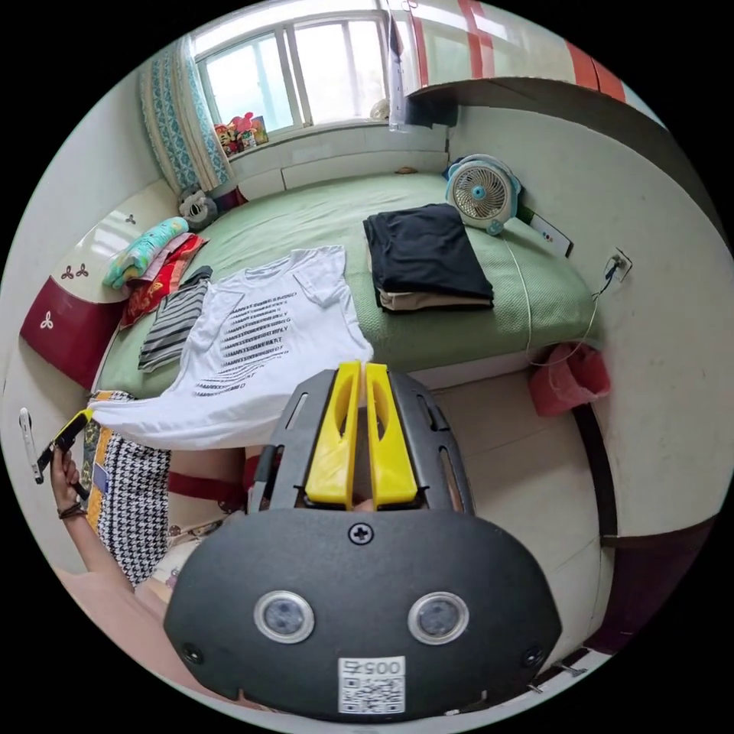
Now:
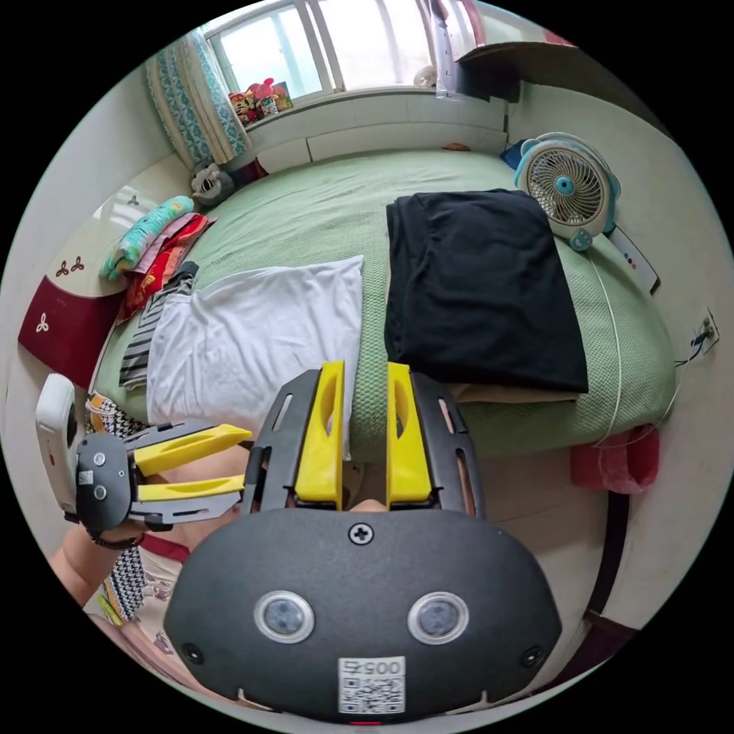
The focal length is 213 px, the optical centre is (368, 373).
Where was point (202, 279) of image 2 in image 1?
[218, 279]
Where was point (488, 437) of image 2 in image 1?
[441, 336]
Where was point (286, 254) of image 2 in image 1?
[291, 258]
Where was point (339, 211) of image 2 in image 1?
[324, 228]
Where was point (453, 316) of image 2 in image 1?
[405, 266]
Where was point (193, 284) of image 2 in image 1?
[210, 282]
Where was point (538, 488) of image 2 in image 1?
[509, 422]
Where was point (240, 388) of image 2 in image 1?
[276, 334]
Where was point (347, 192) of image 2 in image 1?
[325, 214]
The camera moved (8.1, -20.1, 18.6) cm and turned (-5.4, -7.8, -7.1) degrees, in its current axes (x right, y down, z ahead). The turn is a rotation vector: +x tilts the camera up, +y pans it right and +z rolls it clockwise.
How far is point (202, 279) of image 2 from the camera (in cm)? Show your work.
In image 1: (218, 279)
Lens distortion: too large to triangulate
Depth by eye ≈ 52.8 cm
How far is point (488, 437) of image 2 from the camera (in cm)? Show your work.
In image 1: (441, 336)
Lens distortion: too large to triangulate
Depth by eye ≈ 27.5 cm
